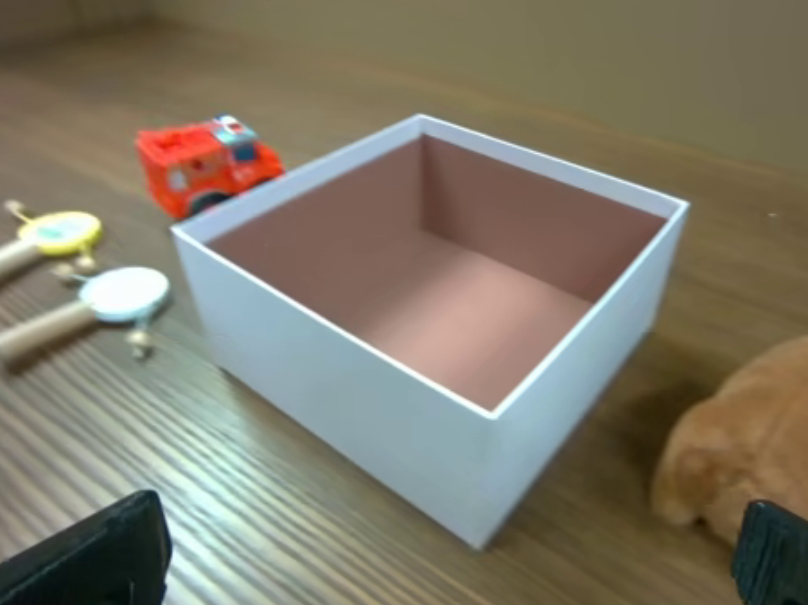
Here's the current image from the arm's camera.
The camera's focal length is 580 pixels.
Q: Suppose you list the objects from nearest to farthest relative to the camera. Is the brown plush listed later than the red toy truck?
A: no
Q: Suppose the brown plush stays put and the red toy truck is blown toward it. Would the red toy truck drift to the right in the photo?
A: yes
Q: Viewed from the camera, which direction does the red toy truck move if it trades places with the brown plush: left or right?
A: right
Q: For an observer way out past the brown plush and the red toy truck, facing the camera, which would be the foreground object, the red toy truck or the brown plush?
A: the red toy truck
